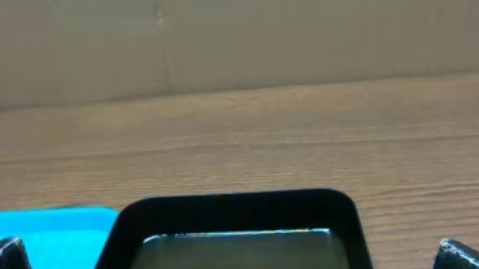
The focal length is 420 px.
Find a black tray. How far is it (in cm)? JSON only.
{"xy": [198, 248], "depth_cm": 34.4}
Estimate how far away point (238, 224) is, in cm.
35.1
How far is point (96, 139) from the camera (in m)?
0.552
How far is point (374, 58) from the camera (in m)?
0.605
